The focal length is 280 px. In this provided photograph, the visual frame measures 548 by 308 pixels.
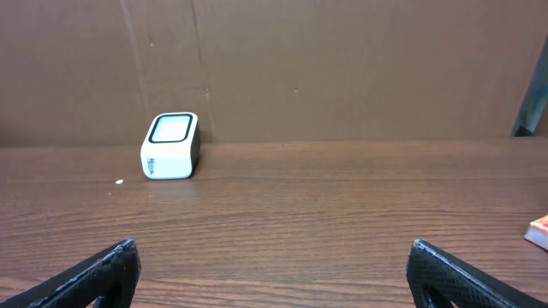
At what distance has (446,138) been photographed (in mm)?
617

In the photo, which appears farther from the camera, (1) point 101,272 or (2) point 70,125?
(2) point 70,125

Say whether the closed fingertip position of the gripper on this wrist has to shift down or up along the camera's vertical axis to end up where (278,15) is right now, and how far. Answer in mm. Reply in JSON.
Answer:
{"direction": "up", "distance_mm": 297}

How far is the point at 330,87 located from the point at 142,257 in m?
0.46

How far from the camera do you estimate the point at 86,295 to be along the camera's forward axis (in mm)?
70

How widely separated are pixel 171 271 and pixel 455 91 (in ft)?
2.02

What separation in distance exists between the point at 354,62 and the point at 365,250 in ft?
1.24

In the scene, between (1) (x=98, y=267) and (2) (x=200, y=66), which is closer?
(1) (x=98, y=267)

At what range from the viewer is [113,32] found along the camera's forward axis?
560 millimetres

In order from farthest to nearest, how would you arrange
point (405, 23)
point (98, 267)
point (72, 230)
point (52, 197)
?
point (405, 23) > point (52, 197) > point (72, 230) > point (98, 267)

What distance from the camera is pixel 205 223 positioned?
1.287 ft

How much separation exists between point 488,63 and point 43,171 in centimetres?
91.8

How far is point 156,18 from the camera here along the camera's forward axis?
1.782 ft

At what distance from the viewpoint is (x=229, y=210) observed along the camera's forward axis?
0.42 m

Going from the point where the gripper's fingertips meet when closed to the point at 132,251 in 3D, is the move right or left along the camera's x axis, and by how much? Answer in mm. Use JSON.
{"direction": "left", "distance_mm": 46}

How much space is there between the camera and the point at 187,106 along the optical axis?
0.62 m

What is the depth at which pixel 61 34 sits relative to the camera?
568 mm

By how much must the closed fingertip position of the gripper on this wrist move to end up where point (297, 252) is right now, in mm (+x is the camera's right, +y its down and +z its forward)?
(32, 87, 242)

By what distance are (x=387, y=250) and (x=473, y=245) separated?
4.21 inches

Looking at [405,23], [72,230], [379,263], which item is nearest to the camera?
[379,263]

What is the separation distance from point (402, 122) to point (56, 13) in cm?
74.9

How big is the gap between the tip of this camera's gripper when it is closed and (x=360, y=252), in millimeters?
273

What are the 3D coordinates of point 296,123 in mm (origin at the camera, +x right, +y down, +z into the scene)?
(56, -65, 620)

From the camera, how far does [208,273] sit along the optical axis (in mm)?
315

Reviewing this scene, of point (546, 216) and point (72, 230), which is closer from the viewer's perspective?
point (546, 216)

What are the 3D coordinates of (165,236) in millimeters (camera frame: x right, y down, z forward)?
(-142, 113, 372)

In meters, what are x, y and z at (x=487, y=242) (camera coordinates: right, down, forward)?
(0.265, 0.110, 0.337)
